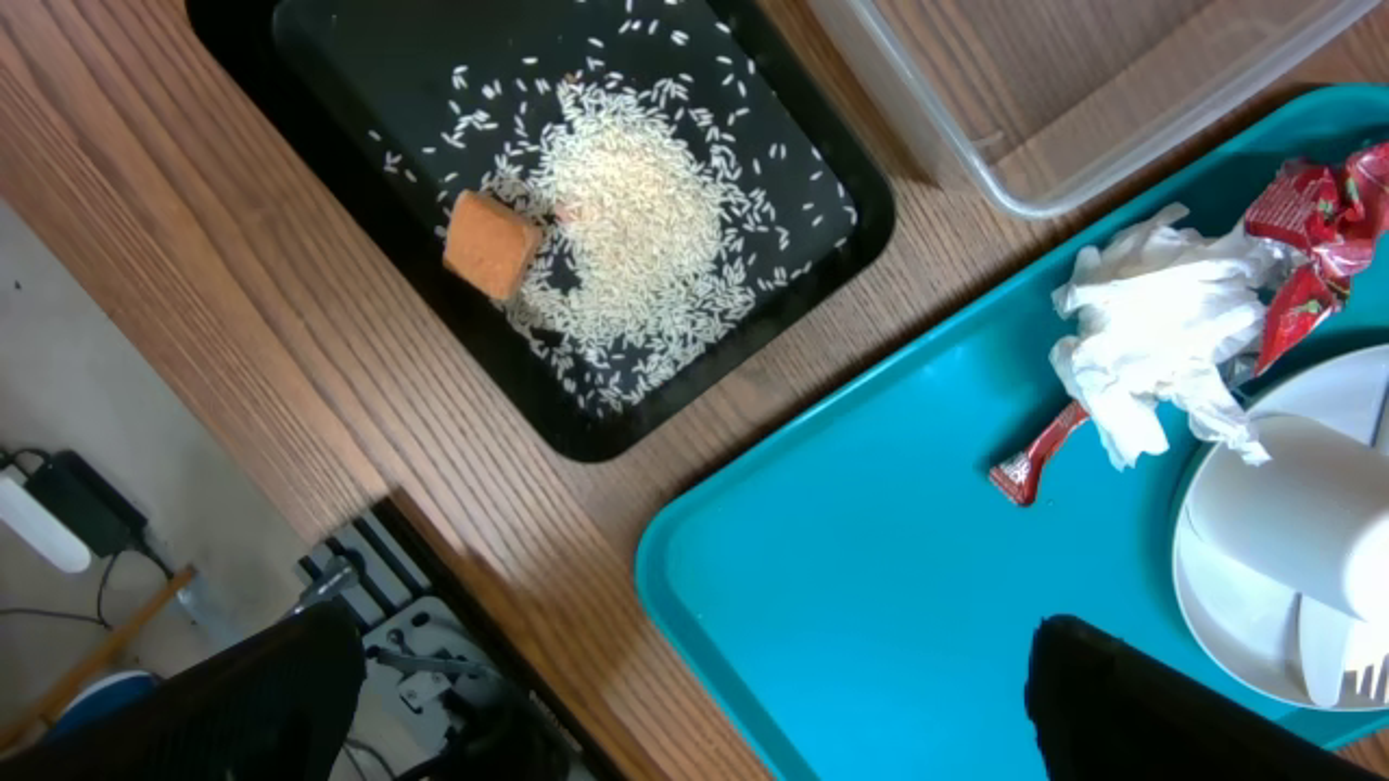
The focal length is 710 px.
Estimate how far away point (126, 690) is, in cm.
111.6
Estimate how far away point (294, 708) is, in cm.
8.0
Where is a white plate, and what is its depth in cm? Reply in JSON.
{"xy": [1238, 604], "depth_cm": 35.5}
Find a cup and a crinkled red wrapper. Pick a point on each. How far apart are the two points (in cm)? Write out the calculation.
Cup: at (1290, 513), depth ≈ 29.0 cm
Crinkled red wrapper: at (1318, 209), depth ≈ 26.6 cm
Offset across the image ≈ 12.0 cm
Depth offset = 29.0 - 26.6 = 2.4 cm
Straight-line distance = √(offset across the image² + depth offset²) = √(12.0² + 2.4²) = 12.2 cm
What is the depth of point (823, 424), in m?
0.349
